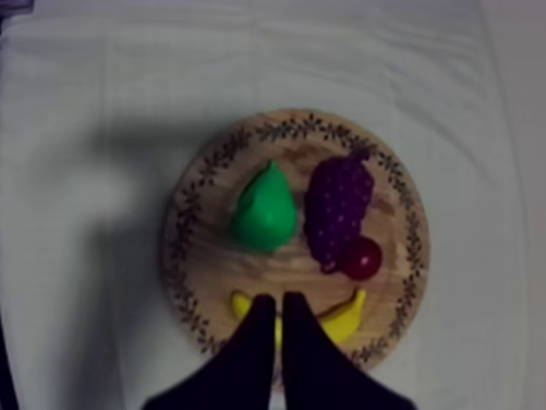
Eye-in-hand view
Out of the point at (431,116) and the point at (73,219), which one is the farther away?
the point at (431,116)

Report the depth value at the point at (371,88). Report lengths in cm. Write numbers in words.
forty-nine centimetres

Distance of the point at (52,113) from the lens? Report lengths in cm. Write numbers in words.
thirty-nine centimetres

